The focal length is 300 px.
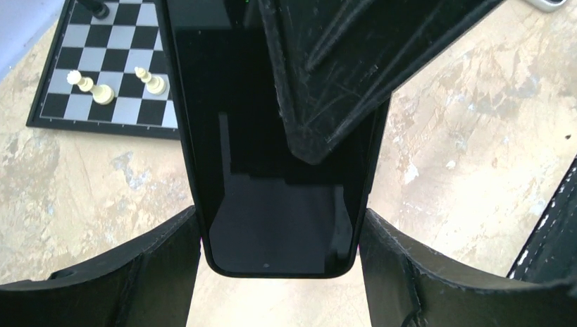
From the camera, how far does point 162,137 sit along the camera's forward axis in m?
0.381

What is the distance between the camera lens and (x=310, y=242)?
13.0cm

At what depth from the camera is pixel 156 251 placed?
0.309 feet

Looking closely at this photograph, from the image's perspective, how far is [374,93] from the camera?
89 millimetres

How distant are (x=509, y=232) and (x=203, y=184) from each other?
349 millimetres

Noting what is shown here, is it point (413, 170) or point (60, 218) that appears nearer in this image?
point (413, 170)

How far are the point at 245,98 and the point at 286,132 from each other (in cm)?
1.7

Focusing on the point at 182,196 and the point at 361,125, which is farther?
the point at 182,196

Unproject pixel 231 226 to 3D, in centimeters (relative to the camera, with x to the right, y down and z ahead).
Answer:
(-2.4, 2.7, 13.0)

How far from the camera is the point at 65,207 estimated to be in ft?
1.313

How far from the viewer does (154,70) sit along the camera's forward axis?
1.325ft

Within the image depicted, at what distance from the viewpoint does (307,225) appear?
4.92 inches

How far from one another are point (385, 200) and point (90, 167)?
1.255 feet

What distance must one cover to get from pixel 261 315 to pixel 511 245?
28.5 centimetres

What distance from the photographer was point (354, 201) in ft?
0.385

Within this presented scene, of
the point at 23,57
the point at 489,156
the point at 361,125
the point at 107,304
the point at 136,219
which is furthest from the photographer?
the point at 23,57

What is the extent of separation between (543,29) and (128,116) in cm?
53.7

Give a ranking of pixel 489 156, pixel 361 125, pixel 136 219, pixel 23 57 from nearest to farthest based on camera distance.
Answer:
1. pixel 361 125
2. pixel 489 156
3. pixel 136 219
4. pixel 23 57

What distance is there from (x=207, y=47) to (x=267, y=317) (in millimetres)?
323

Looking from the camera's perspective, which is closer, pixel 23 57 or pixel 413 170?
pixel 413 170

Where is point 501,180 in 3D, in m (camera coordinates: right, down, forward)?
(0.242, 0.019, 0.334)

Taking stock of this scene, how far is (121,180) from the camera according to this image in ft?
1.305

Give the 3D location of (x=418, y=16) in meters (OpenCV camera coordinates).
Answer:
(0.032, -0.036, 0.073)
